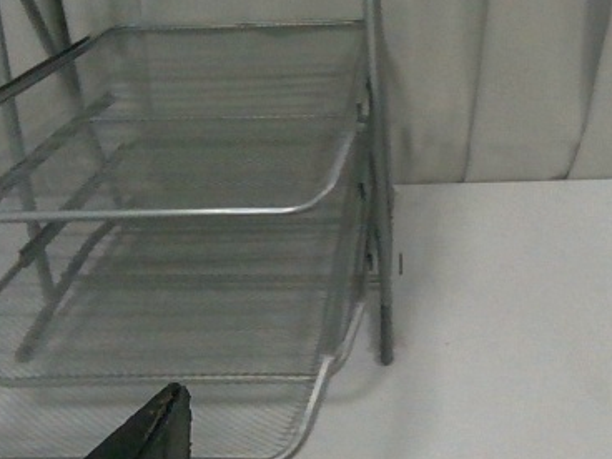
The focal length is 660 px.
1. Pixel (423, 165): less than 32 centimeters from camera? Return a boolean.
False
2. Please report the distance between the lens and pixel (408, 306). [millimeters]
About 547 millimeters.
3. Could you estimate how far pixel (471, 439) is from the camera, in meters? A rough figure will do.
Around 0.42 meters.
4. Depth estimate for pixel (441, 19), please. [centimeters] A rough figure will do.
Close to 63 centimeters.
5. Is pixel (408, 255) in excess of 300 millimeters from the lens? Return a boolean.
True
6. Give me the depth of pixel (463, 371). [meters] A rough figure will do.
Its depth is about 0.48 meters.
